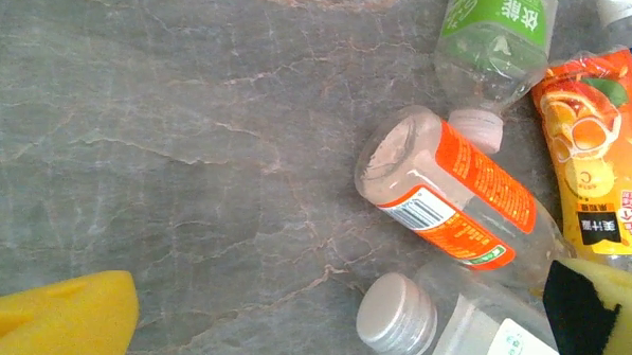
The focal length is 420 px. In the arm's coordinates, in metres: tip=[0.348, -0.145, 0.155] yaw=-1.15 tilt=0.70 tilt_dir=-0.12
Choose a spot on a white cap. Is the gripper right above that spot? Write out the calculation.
White cap: pixel (396, 322)
Where the gripper would land: (237, 226)
Error right in the image ≈ 0.070 m
Error up in the image ≈ -0.046 m
Image right, in the arm's axes = (cos(yaw), sin(yaw)) = (cos(-1.15), sin(-1.15)) = (0.408, -0.913)
Image up, in the arm's axes = (-sin(yaw), cos(yaw)) = (0.913, 0.408)
Move = error right × image right + error up × image up = 0.070 × (0.408, -0.913) + (-0.046) × (0.913, 0.408) = (-0.013, -0.083) m
New position = tip + move = (0.348, -0.145) + (-0.013, -0.083) = (0.335, -0.228) m
Length of the move = √((-0.013)² + (-0.083)²) = 0.084 m
Lined up (within 0.02 m)? 0.084 ≥ 0.02, so no
